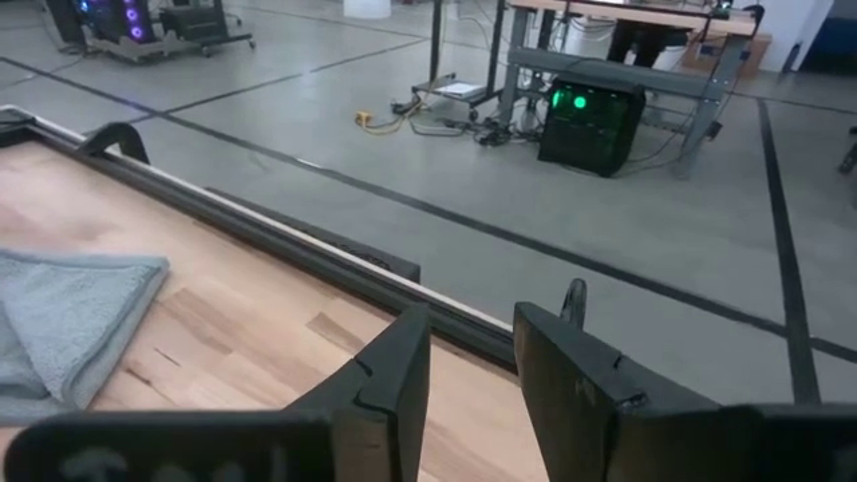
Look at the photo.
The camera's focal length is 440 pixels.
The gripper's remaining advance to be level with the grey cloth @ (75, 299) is 7.8 inches.
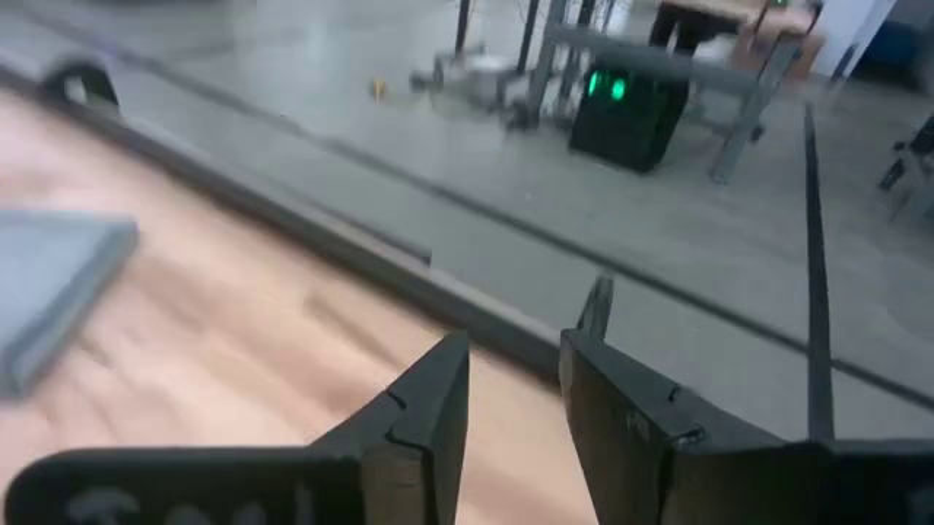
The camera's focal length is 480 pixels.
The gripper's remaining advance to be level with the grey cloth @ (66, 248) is 8.0 inches.
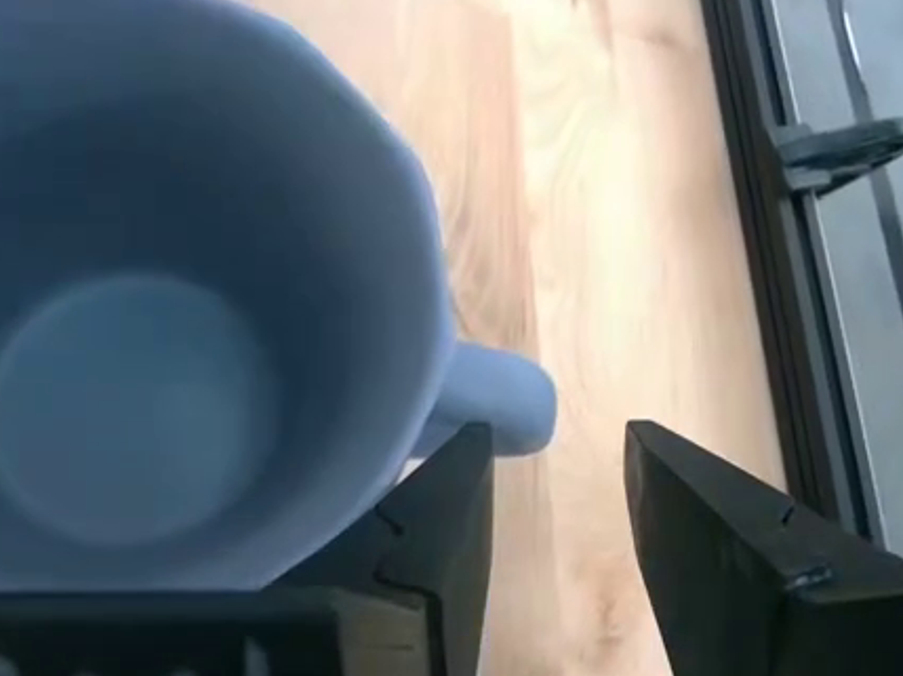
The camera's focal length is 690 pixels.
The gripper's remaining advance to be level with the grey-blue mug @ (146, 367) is 2.0 inches.
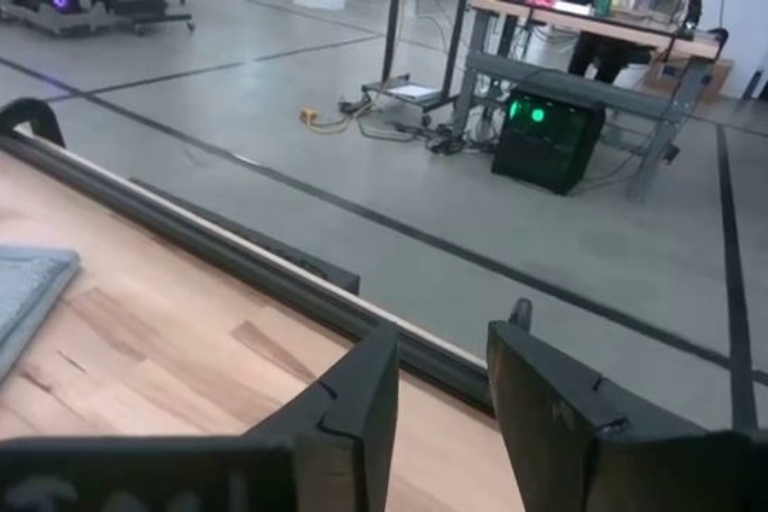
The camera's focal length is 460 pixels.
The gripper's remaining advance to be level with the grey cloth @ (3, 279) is 7.9 inches.
